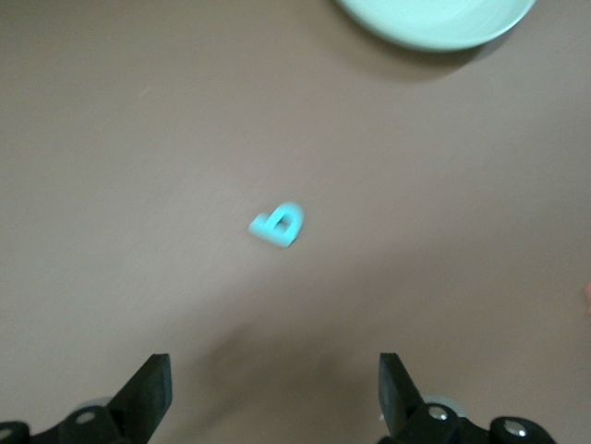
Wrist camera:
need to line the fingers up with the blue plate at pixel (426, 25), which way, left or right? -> right
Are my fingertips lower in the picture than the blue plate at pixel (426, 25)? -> yes
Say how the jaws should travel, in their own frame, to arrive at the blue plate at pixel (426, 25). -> right: 11.6 cm; up: 21.6 cm; forward: 15.0 cm
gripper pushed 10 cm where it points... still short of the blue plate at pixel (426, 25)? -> yes
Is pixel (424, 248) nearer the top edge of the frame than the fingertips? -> yes
